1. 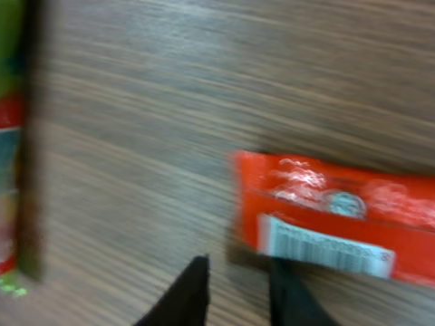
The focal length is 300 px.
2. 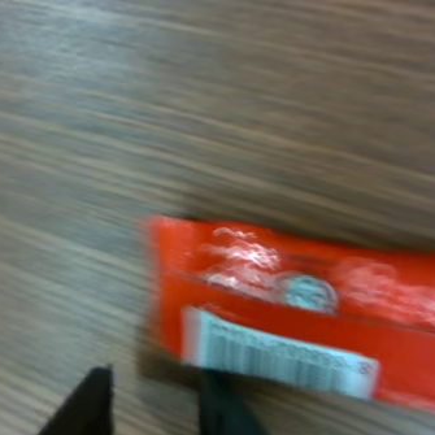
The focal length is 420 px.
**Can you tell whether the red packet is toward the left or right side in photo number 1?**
right

